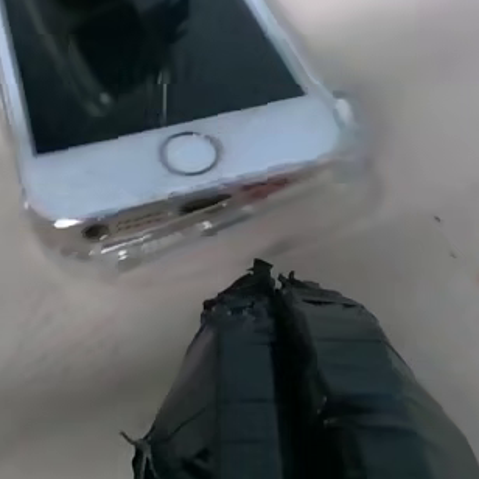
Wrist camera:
If arms enter from the left and right edges of the photo and the nearer arm always does the grasp, should the left arm take the white smartphone?
=> yes
Does hugging the left side of the frame give more or less clearance from the white smartphone than hugging the right side?
=> less
